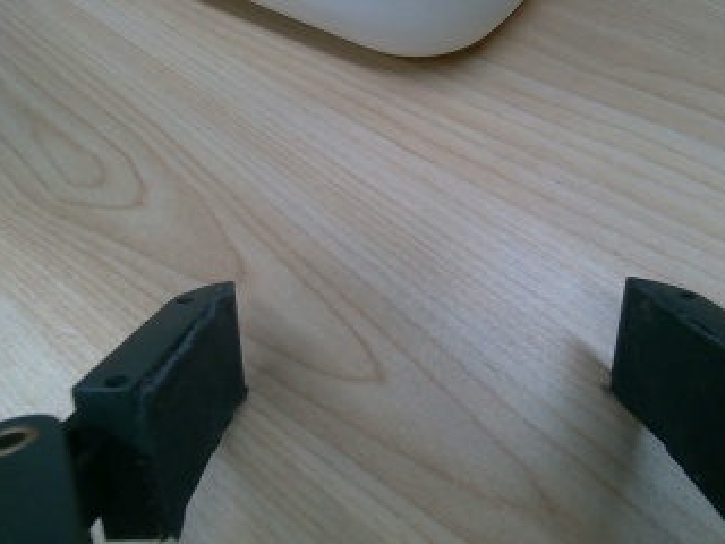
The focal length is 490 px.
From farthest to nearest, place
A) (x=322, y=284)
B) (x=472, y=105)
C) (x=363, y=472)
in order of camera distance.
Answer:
(x=472, y=105) > (x=322, y=284) > (x=363, y=472)

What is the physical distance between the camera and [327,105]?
0.472 ft

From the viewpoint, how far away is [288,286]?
115mm

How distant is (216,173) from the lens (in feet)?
0.435

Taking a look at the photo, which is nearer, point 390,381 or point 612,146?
point 390,381

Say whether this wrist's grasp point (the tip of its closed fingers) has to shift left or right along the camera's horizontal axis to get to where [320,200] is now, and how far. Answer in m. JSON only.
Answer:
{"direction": "left", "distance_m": 0.025}

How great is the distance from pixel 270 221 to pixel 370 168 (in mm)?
30

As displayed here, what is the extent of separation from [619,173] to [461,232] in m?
0.047

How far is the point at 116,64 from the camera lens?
0.511 feet

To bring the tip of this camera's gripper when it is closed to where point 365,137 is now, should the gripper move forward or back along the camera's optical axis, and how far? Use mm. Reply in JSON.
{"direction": "forward", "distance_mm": 25}

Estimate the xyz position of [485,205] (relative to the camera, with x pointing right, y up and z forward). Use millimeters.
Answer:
(31, 17, 124)

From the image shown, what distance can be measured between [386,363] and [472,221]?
0.140 ft

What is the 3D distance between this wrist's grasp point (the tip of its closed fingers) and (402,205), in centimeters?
2.7

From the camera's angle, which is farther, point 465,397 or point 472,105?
point 472,105

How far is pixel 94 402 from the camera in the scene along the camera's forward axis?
0.059 m

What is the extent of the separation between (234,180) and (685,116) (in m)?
0.128

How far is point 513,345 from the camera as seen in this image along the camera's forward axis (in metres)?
0.106

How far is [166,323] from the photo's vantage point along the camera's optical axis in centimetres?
7.4

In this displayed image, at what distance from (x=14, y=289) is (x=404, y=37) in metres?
0.121

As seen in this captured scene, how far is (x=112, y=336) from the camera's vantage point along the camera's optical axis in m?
0.111

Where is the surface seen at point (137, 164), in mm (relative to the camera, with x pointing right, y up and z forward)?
(-60, 29, 135)

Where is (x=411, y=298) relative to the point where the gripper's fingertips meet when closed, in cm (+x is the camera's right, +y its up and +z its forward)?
(-0.3, 0.1, 0.0)

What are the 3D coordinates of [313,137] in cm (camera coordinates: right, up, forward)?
(-1.3, 3.8, 13.8)

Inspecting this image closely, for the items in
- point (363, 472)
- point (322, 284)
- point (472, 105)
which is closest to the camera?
point (363, 472)

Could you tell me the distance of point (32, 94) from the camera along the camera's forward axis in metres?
0.150

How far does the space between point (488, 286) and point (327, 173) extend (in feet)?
0.170

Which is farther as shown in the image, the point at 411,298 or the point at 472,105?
the point at 472,105
